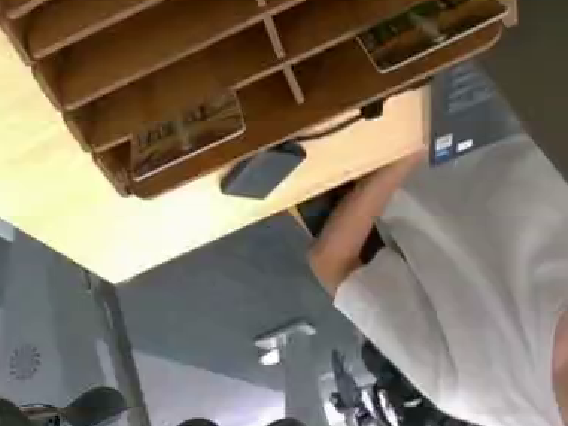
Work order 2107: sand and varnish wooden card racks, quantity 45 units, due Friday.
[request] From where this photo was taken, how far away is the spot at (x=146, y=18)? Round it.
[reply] 30 centimetres.
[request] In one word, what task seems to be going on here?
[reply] Sorting
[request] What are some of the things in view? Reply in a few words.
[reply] Wooden rack, cards, table, person's arm, laptop
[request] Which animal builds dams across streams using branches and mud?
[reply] Beavers build dams across streams using branches and mud.
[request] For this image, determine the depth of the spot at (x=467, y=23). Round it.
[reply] 29 centimetres.
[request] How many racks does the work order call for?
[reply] The work order calls for 45 units.
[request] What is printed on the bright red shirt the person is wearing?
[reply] The person's shirt isn't bright red; it is a pale, whitish colour.
